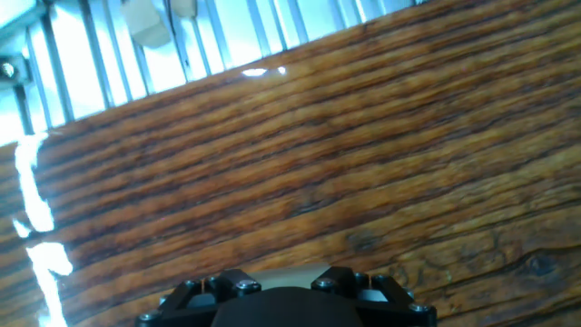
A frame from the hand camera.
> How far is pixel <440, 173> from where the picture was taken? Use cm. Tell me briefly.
39.9 centimeters or so.
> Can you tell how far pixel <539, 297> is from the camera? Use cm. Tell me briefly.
That's 39.1 centimeters.
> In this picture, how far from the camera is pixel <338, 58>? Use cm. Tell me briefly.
The camera is 40.7 centimeters from pixel <338, 58>.
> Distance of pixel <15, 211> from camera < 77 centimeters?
yes
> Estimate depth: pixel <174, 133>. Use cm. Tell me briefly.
39.6 centimeters or so.
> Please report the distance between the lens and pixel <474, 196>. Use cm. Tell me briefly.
Around 39.8 centimeters.
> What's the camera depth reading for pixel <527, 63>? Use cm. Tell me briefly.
Roughly 41.1 centimeters.
